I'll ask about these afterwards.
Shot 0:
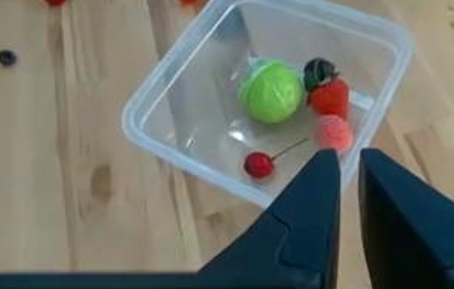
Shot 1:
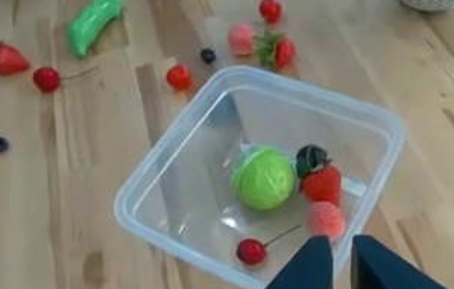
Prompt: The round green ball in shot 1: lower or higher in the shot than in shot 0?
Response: lower

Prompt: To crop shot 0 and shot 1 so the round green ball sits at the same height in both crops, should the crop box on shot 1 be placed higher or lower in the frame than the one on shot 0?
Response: lower

